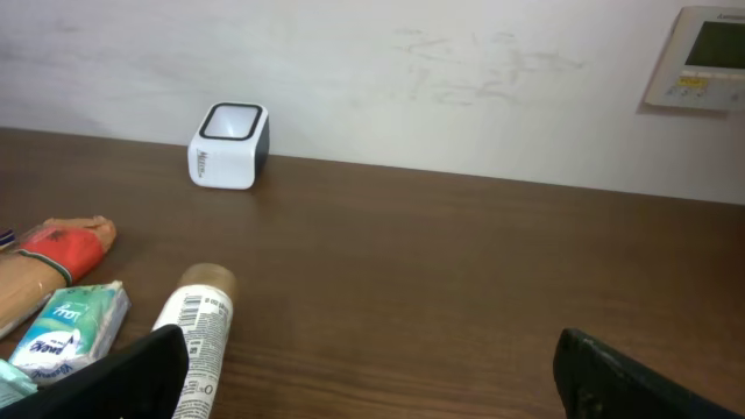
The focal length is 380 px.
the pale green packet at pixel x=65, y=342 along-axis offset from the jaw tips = 4.8 inches
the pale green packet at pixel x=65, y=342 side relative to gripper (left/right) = Left
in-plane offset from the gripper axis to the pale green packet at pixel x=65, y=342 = Left by 8.2 inches; down by 4.7 inches
